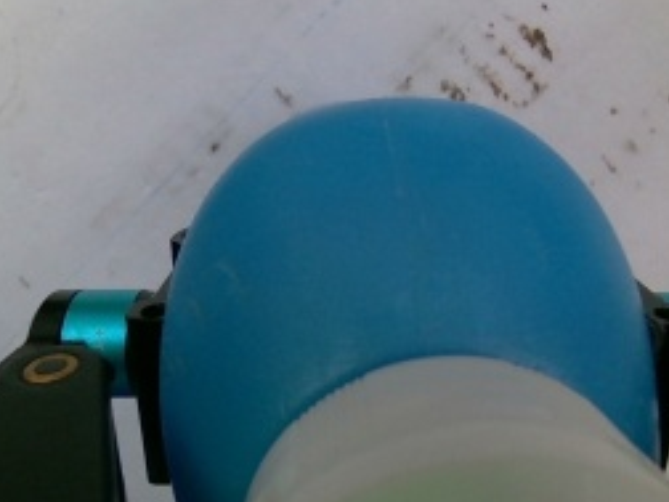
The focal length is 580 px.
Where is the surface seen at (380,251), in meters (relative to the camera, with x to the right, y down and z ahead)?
(0.006, 0.000, 0.074)

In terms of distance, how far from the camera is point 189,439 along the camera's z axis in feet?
0.25

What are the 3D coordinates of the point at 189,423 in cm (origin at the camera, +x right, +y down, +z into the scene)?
(-1.9, 2.3, 7.6)

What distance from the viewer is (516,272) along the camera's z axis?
7.5 cm

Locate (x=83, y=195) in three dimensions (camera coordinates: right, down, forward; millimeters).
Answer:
(-96, -21, 220)

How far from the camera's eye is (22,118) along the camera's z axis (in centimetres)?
21.4

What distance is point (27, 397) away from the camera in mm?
69

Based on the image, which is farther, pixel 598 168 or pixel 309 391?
pixel 598 168

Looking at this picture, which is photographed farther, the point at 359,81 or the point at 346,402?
the point at 359,81

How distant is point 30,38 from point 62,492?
20.2 cm

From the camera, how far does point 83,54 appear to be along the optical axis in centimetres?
21.0

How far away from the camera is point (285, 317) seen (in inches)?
2.86

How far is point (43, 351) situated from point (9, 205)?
16.8 centimetres

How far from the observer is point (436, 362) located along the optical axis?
0.222 ft

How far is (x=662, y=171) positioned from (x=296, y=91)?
0.469 feet

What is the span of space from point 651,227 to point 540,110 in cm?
6.5

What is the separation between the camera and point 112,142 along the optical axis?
0.22 meters

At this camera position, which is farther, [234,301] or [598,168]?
[598,168]

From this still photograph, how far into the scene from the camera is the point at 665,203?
0.730 ft

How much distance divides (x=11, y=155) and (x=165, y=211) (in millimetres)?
61
